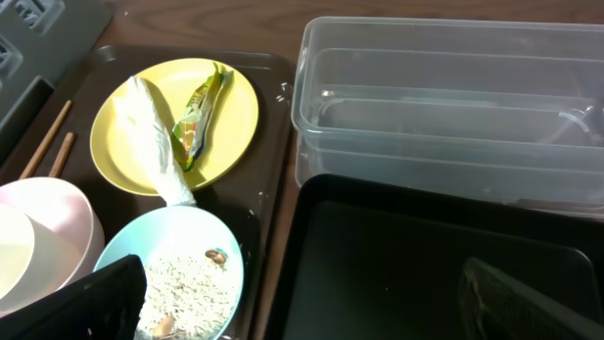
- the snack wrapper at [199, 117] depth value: 34.0 centimetres
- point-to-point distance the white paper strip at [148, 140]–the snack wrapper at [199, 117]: 5.7 centimetres
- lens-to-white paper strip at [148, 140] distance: 32.0 centimetres
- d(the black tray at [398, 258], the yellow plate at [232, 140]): 20.4 centimetres
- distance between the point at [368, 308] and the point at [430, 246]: 7.9 centimetres
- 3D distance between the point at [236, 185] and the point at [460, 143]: 20.9 centimetres
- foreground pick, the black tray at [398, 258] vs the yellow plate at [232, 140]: the black tray
